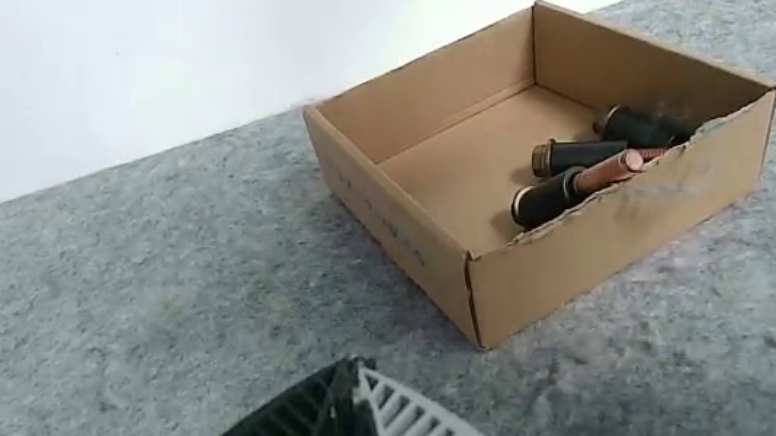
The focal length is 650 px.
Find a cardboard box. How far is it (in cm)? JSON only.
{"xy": [425, 146], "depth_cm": 37.1}
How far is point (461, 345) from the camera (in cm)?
26.1
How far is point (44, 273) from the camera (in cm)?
36.5
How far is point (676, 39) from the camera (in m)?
0.401
